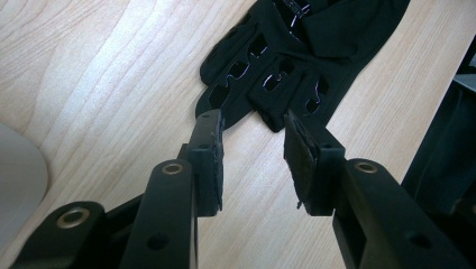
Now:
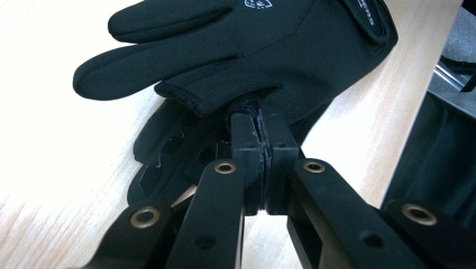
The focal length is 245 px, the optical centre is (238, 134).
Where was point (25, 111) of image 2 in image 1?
[100, 26]
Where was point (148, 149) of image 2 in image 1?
[215, 71]
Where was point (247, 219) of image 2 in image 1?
hidden
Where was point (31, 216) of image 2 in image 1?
[106, 123]
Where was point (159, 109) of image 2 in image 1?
[226, 37]
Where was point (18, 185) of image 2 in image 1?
[94, 93]
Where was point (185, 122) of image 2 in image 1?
[251, 50]
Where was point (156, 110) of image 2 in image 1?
[222, 38]
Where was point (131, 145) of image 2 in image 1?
[196, 69]
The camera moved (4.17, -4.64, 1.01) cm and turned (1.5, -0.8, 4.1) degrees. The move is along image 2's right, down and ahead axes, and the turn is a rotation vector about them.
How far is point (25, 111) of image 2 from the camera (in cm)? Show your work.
In image 1: (100, 26)
Lens distortion: small
Without the rotation = (100, 26) rotated by (-1.5, 0.8, -4.1) degrees = (99, 44)
Shift in x = 99 - 25 = 74 px
Pixels from centre = 99 - 238 = -139 px
Depth = (focal length * move right - pixels from centre * move ahead) / shift = (245 * 4.17 - (-139) * 1.01) / 74 = (1021.65 - (-140.39)) / 74 = 1162.04 / 74 = 15.7 cm
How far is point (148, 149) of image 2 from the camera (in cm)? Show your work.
In image 1: (215, 71)
Lens distortion: small
Without the rotation = (215, 71) rotated by (-1.5, 0.8, -4.1) degrees = (214, 80)
Shift in y = 80 - 149 = -69 px
Pixels from centre = 80 - 134 = -54 px
Depth = (focal length * move down - pixels from centre * move ahead) / shift = (245 * (-4.64) - (-54) * 1.01) / (-69) = (-1136.8 - (-54.54)) / (-69) = -1082.26 / (-69) = 15.7 cm
